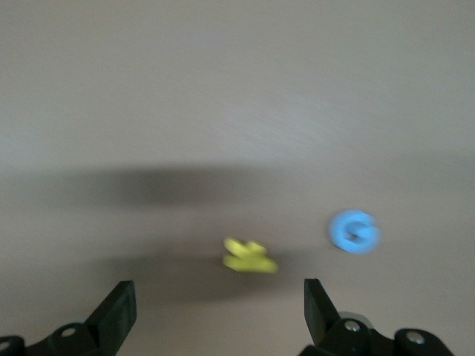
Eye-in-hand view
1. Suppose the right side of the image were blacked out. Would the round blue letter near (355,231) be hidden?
Yes
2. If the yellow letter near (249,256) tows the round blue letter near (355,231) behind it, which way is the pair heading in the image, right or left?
Left
